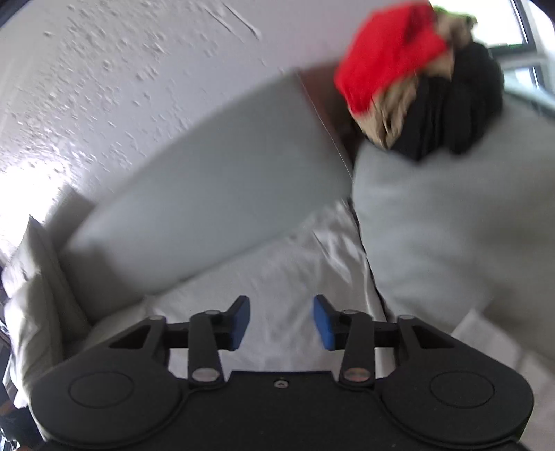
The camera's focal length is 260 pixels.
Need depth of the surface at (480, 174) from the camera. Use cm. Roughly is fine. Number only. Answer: 17
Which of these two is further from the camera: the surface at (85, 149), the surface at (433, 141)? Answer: surface at (85, 149)
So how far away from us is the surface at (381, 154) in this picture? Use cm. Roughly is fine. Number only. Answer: 30
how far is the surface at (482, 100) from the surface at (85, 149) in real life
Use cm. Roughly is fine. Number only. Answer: 83
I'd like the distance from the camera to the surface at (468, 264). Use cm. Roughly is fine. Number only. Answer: 14
